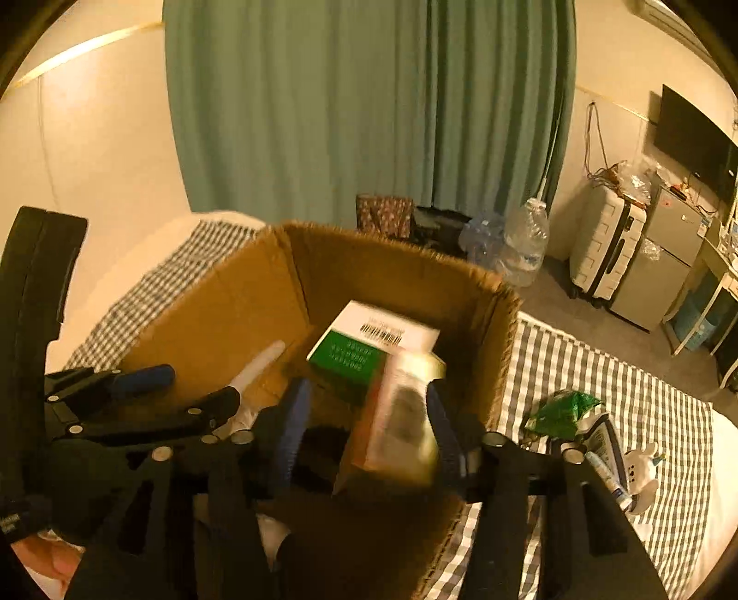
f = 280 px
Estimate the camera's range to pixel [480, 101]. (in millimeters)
Roughly 1318 mm.
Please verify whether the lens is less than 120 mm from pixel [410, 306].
No.
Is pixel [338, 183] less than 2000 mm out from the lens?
Yes.
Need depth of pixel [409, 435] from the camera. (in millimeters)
Roughly 121 mm.
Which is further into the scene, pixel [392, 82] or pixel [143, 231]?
Pixel [392, 82].
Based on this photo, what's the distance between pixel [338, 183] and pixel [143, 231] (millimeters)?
Roughly 899 mm.
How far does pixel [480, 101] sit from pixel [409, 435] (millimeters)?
Roughly 1931 mm.
